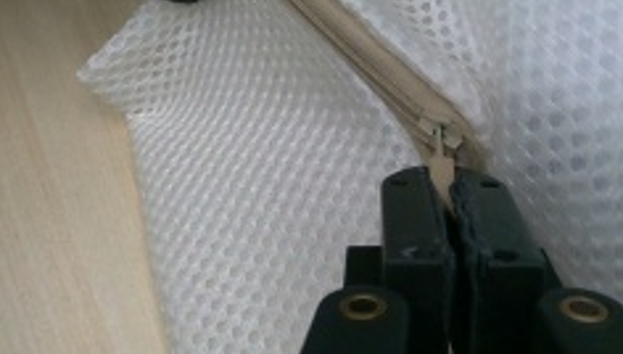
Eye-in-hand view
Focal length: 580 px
camera-nearest of the zipper at <326, 14> and pixel <14, 328> = zipper at <326, 14>
pixel <252, 247> distance from lens (cm) = 12.9
depth at pixel <597, 109> (cm) = 8.3
pixel <574, 220> camera range (cm) = 8.6
